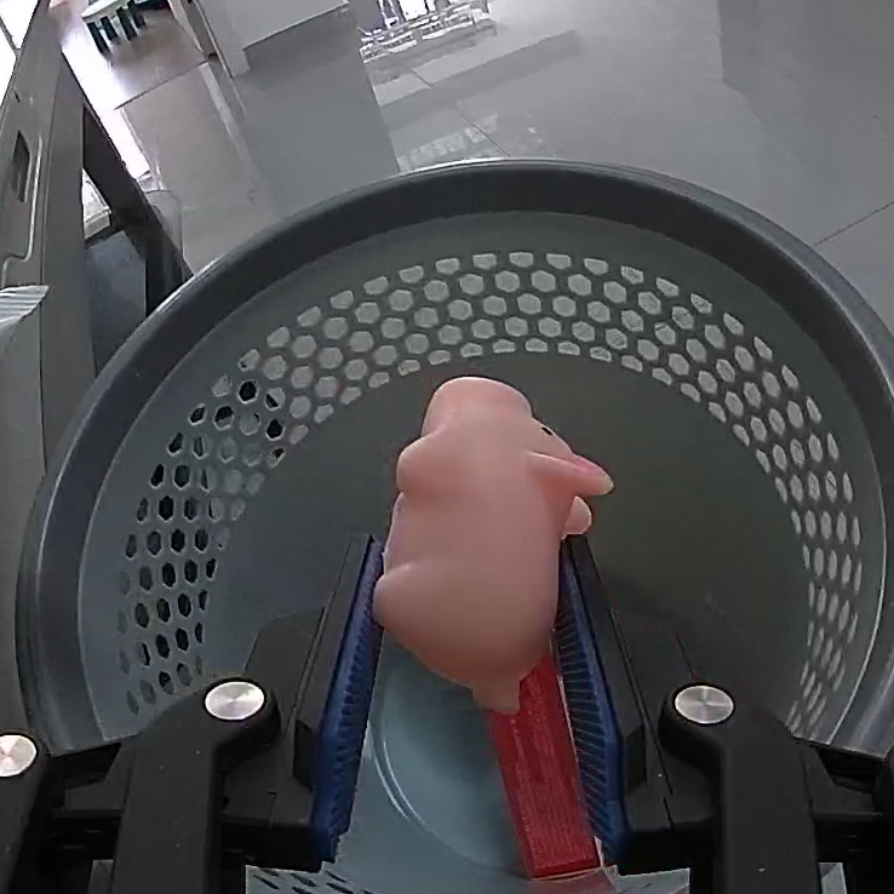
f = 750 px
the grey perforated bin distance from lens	25 cm
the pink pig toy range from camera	11 cm
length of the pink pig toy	4 cm
